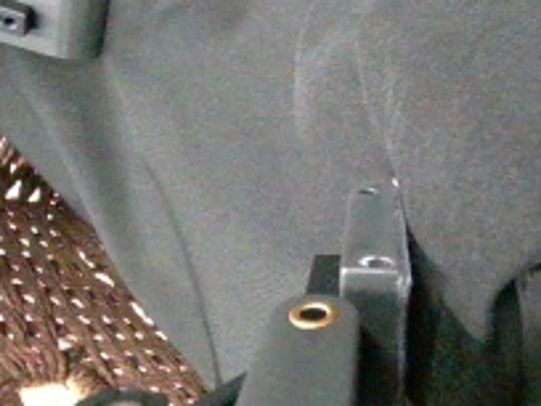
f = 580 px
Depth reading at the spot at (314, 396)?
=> It's roughly 58 mm from the lens.
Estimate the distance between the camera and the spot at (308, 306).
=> About 72 mm from the camera.
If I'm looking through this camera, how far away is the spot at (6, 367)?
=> 209 mm, roughly.
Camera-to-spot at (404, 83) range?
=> Depth: 96 mm.
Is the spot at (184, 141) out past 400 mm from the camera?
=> No.
